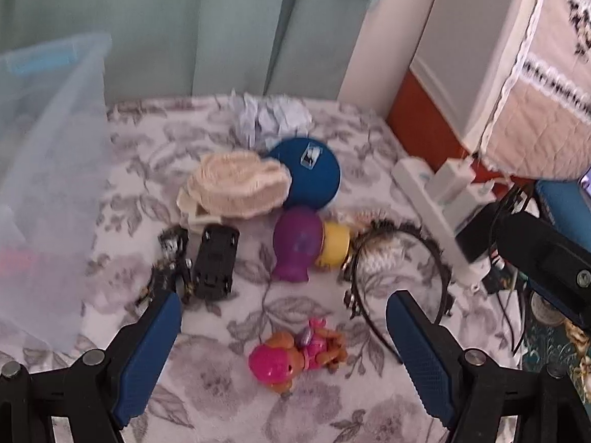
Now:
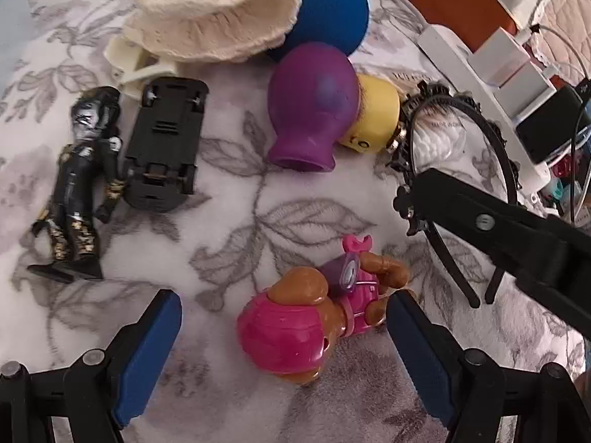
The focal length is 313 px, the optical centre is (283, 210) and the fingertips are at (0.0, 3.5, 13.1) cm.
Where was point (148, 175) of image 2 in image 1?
[207, 281]
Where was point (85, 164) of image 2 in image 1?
[172, 272]
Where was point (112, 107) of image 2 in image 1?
[184, 239]
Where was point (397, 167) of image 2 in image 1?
[347, 279]
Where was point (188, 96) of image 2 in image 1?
[227, 237]
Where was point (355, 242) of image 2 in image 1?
[316, 321]
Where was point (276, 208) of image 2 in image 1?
[275, 301]
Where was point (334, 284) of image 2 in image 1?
[298, 341]
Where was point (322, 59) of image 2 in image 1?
[302, 218]
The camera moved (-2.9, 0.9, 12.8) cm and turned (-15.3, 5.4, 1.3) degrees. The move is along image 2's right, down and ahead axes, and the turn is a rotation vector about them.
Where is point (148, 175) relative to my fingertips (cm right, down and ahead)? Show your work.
Same point in image 1: (207, 281)
Lens distortion: too large to triangulate
Depth by eye ≈ 12.7 cm
Right of the camera ≈ -5.9 cm
Down from the camera ≈ -1.5 cm
From the fingertips = (right, down, depth) − fingertips = (-5.9, -1.5, 12.7) − (0.0, 3.5, 13.1) = (-5.9, -5.0, -0.4) cm
Is that point where the fingertips would close? no
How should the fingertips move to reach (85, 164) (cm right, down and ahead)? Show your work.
Same point in image 1: (172, 272)
Lens distortion: too large to triangulate
Depth by eye ≈ 11.6 cm
Right of the camera ≈ -8.6 cm
Down from the camera ≈ -2.0 cm
From the fingertips = (right, down, depth) − fingertips = (-8.6, -2.0, 11.6) − (0.0, 3.5, 13.1) = (-8.6, -5.5, -1.5) cm
Is that point where the fingertips would close? no
